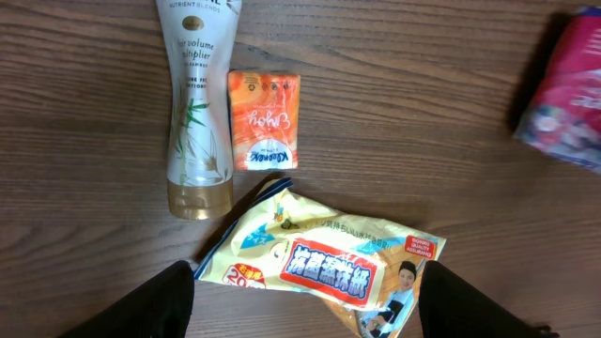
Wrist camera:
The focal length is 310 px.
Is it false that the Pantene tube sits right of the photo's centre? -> yes
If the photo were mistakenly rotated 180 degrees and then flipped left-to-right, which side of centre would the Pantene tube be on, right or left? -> left
